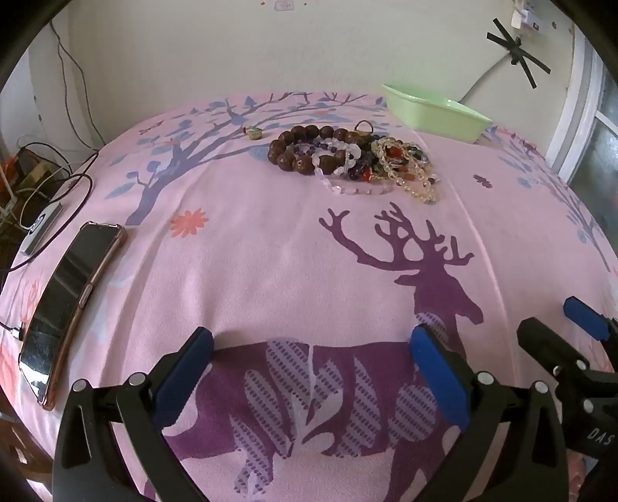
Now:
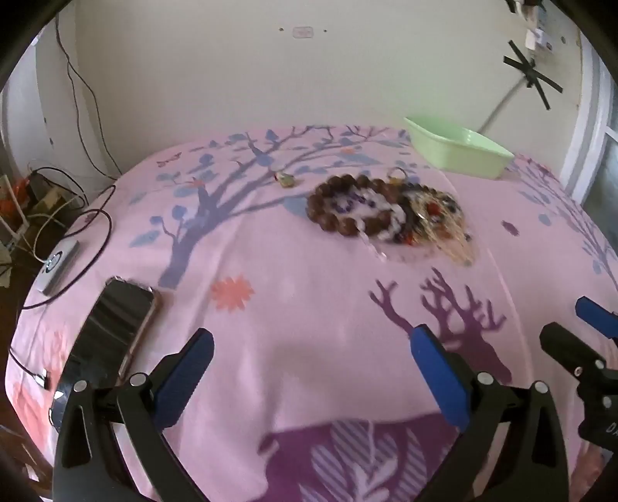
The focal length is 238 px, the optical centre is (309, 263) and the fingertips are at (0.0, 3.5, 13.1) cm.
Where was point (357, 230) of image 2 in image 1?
[313, 166]
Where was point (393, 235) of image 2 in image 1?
[348, 170]
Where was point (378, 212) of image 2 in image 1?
[336, 152]
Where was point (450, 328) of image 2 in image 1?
[406, 255]
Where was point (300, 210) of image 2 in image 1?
[263, 155]
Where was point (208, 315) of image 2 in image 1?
[163, 242]
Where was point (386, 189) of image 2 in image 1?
[348, 137]
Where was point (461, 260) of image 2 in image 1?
[422, 198]
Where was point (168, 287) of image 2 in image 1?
[134, 224]
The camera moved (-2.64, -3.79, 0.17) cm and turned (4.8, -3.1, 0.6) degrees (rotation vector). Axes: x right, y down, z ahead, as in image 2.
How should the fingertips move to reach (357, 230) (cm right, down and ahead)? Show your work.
Same point in image 1: (313, 166)
Lens distortion: too large to triangulate
Depth ≈ 19.4 cm
Right of the camera = (x - centre x) × depth / focal length = (357 - 309) × 19.4 / 238 = 3.9 cm
Down from the camera = (y - centre y) × depth / focal length = (230 - 263) × 19.4 / 238 = -2.7 cm
From the fingertips = (right, down, depth) - fingertips = (3.9, -2.7, 19.4) - (0.0, 3.5, 13.1) = (3.9, -6.2, 6.3) cm
Would closing now pinch that exact spot? no
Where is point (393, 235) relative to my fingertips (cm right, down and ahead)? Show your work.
Same point in image 1: (348, 170)
Lens distortion: too large to triangulate
Depth ≈ 18.6 cm
Right of the camera ≈ 6.9 cm
Down from the camera ≈ -2.3 cm
From the fingertips = (right, down, depth) - fingertips = (6.9, -2.3, 18.6) - (0.0, 3.5, 13.1) = (6.9, -5.8, 5.5) cm
Would closing now pinch that exact spot? no
